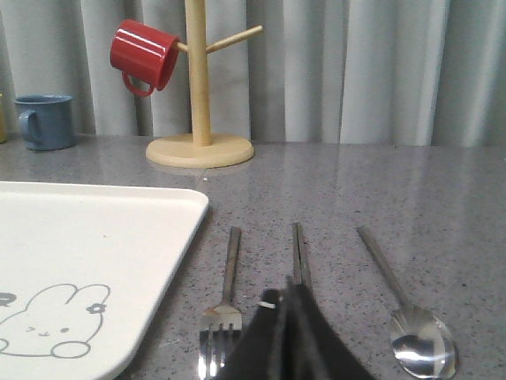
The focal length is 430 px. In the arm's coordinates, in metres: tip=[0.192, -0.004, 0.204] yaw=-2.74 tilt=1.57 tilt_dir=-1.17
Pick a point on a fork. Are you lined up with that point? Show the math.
Fork: pixel (225, 301)
Spot straight below the gripper: below the picture
Error right in the picture ≈ -0.043 m
Error up in the picture ≈ 0.142 m
Picture right, in the arm's axes = (cos(yaw), sin(yaw)) = (cos(-2.74), sin(-2.74)) = (-0.920, -0.391)
Picture up, in the arm's axes = (-sin(yaw), cos(yaw)) = (0.391, -0.920)
Move = error right × picture right + error up × picture up = -0.043 × (-0.920, -0.391) + 0.142 × (0.391, -0.920) = (0.095, -0.114) m
Goal = tip + move = (0.192, -0.004) + (0.095, -0.114) = (0.287, -0.118) m
Distance to move = √(0.095² + (-0.114)²) = 0.148 m
Lined up (within 0.02 m)? 0.148 ≥ 0.02, so no
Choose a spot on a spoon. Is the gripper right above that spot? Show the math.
Spoon: pixel (415, 331)
Spot straight below the gripper: below the picture
Error right in the picture ≈ 0.074 m
Error up in the picture ≈ 0.121 m
Picture right, in the arm's axes = (cos(yaw), sin(yaw)) = (cos(-2.74), sin(-2.74)) = (-0.920, -0.391)
Picture up, in the arm's axes = (-sin(yaw), cos(yaw)) = (0.391, -0.920)
Move = error right × picture right + error up × picture up = 0.074 × (-0.920, -0.391) + 0.121 × (0.391, -0.920) = (-0.021, -0.140) m
Goal = tip + move = (0.192, -0.004) + (-0.021, -0.140) = (0.171, -0.144) m
Distance to move = √((-0.021)² + (-0.140)²) = 0.142 m
Lined up (within 0.02 m)? 0.142 ≥ 0.02, so no
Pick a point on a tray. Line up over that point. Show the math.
Tray: pixel (89, 230)
Spot straight below the gripper: below the picture
Error right in the picture ≈ -0.173 m
Error up in the picture ≈ 0.246 m
Picture right, in the arm's axes = (cos(yaw), sin(yaw)) = (cos(-2.74), sin(-2.74)) = (-0.920, -0.391)
Picture up, in the arm's axes = (-sin(yaw), cos(yaw)) = (0.391, -0.920)
Move = error right × picture right + error up × picture up = -0.173 × (-0.920, -0.391) + 0.246 × (0.391, -0.920) = (0.255, -0.159) m
Goal = tip + move = (0.192, -0.004) + (0.255, -0.159) = (0.447, -0.163) m
Distance to move = √(0.255² + (-0.159)²) = 0.301 m
Lined up to begin with (within 0.02 m)? 0.301 ≥ 0.02, so no
